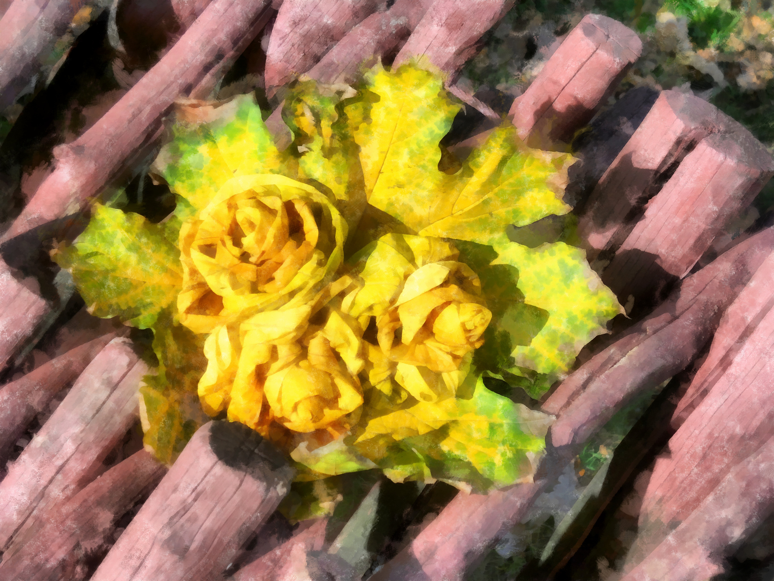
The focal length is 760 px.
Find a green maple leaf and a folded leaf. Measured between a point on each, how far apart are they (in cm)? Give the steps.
Green maple leaf: pixel (460, 440), depth ≈ 34.2 cm
Folded leaf: pixel (172, 389), depth ≈ 35.0 cm
Offset in the image plane ≈ 13.4 cm
Depth offset = 35.0 - 34.2 = 0.8 cm
Total distance = √(offset in the image plane² + depth offset²) = √(13.4² + 0.8²) = 13.4 cm
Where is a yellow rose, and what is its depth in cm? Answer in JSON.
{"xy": [418, 314], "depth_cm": 31.0}
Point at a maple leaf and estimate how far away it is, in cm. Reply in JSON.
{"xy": [435, 190], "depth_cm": 35.4}
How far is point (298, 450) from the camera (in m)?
0.336
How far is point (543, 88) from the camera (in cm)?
39.6
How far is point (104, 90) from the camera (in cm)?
47.5
